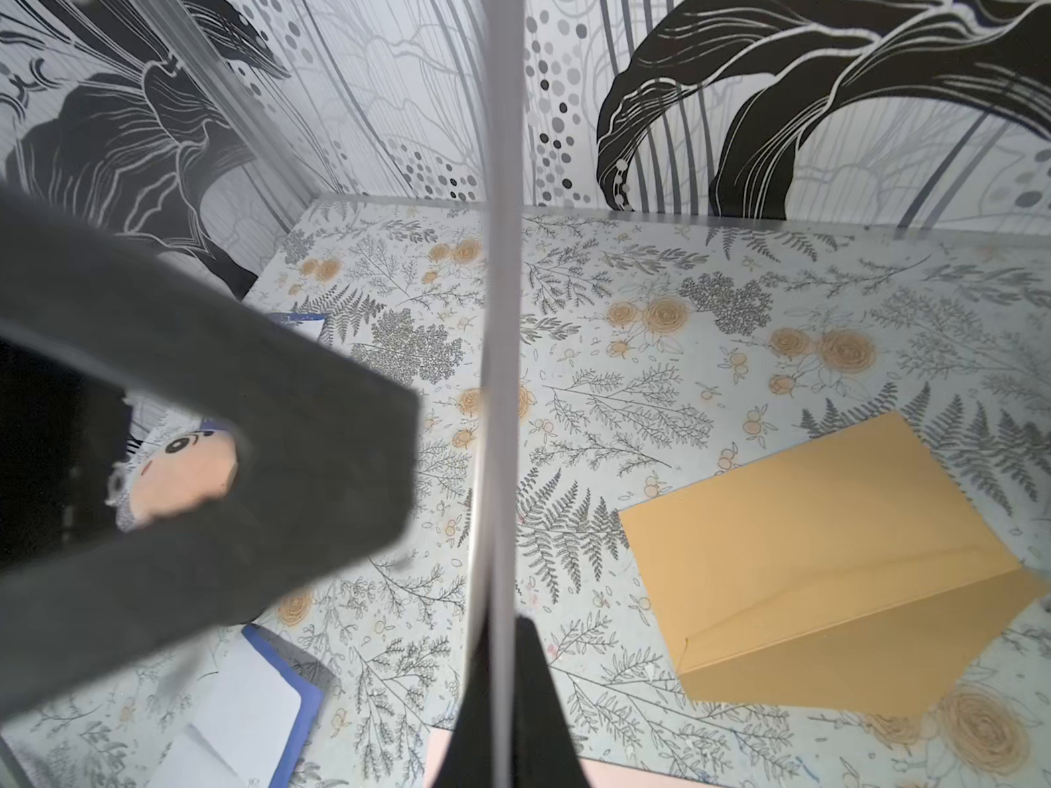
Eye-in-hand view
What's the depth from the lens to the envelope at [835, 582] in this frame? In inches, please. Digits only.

12

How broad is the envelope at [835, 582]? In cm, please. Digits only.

22

